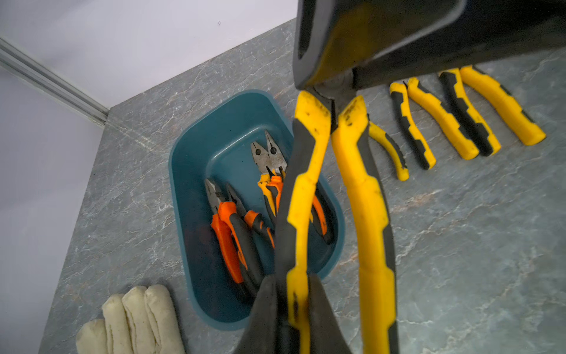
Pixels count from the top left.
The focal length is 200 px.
Input: Does the end effector need a leftward or rightward shift to align with the dark teal storage box seen at (189, 189)?
Output: left
Input: How far ahead along the tool axis is the dark teal storage box seen at (189, 189) from the TCP, in cm? Round it.
Output: 17 centimeters
